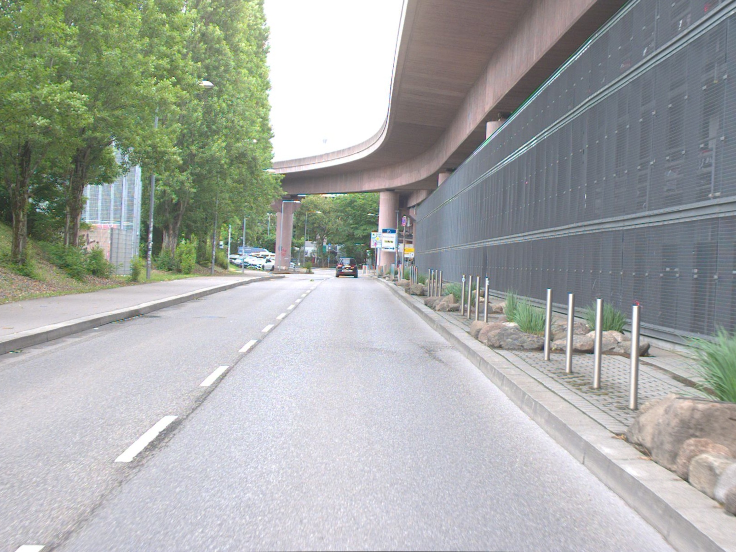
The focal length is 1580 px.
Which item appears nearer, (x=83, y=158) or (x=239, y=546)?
(x=239, y=546)

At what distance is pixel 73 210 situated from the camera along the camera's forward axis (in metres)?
62.9

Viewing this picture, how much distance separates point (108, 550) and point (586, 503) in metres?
3.16

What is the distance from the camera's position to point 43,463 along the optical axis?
445 inches

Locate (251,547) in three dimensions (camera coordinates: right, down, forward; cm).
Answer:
(-61, 141, 826)

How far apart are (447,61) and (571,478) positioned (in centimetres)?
6382

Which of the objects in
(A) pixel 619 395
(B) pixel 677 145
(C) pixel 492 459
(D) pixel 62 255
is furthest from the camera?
(D) pixel 62 255

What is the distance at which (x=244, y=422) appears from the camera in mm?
13890

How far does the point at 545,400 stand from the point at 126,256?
179ft

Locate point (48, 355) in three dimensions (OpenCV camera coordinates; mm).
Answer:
(-4432, 1101, 21884)

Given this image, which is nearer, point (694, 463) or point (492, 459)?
point (694, 463)

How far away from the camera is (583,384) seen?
1638cm

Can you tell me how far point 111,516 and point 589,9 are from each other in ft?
112

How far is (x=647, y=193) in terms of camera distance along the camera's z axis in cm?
2718

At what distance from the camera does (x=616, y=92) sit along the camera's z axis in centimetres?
3144

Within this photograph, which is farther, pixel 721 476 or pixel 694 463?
pixel 694 463

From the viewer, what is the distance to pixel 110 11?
4786 cm

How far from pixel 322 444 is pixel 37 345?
11.9 meters

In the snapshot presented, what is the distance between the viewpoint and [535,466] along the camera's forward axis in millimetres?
11406

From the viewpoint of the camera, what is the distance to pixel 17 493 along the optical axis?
391 inches

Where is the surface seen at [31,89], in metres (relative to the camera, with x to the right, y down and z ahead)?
(-8.62, -4.77, 40.48)

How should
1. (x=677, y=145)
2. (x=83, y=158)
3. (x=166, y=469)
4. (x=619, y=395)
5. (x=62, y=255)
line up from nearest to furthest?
(x=166, y=469) < (x=619, y=395) < (x=677, y=145) < (x=83, y=158) < (x=62, y=255)

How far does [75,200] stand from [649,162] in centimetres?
3900
